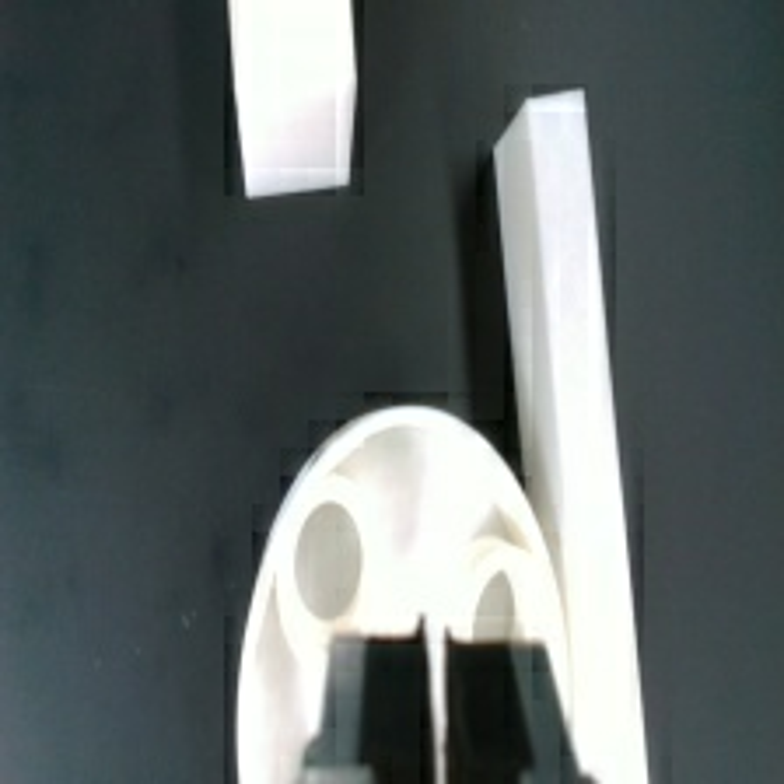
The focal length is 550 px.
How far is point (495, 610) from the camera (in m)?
0.189
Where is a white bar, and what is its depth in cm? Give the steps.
Position in the image: (544, 162)
Endpoints: (521, 445), (615, 436)
Span in the image = √((615 − 521)² + (445 − 436)²) = 94 px
Real span ≈ 3.3 cm
Depth = focal length × real span / span in the image = 550 × 3.3 / 94 = 19.3 cm
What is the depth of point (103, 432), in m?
0.182
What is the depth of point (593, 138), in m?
0.222
